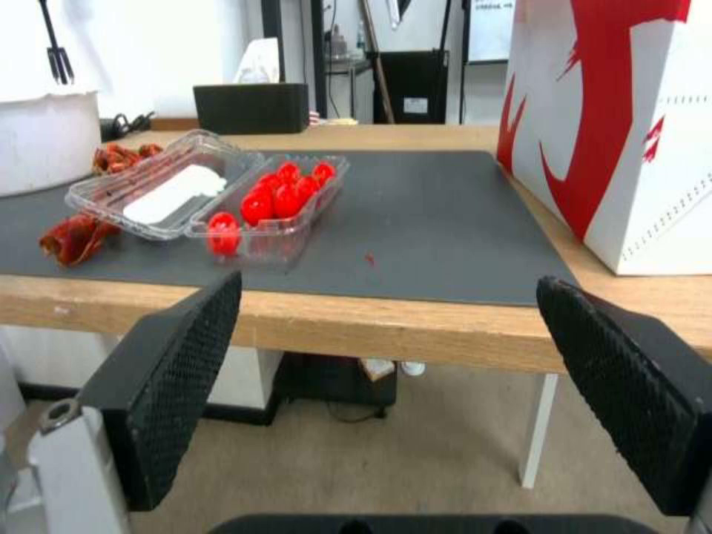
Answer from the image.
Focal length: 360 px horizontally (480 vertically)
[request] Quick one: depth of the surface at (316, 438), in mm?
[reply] 1144 mm.
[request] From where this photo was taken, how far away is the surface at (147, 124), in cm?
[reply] 85.4 cm.
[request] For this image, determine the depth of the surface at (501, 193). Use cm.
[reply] 42.0 cm.
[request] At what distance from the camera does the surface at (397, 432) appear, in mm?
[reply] 1149 mm.
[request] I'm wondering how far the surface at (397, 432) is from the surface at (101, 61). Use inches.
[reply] 44.0 in.
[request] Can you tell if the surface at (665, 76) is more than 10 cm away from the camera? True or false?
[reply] True.
